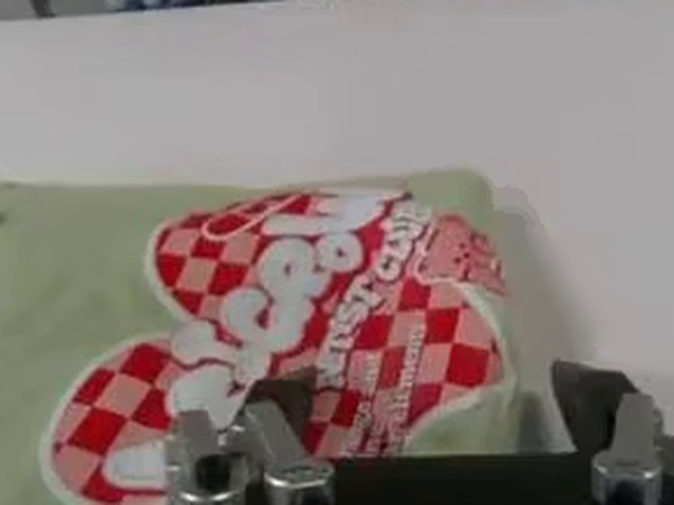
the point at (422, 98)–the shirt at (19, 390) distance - 24.1 cm.
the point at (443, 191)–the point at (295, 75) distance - 19.6 cm.
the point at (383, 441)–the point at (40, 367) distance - 14.5 cm.
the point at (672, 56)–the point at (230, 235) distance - 25.3 cm.
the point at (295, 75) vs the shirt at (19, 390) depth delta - 17.5 cm.
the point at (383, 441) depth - 23.0 cm.
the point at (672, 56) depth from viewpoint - 38.9 cm.
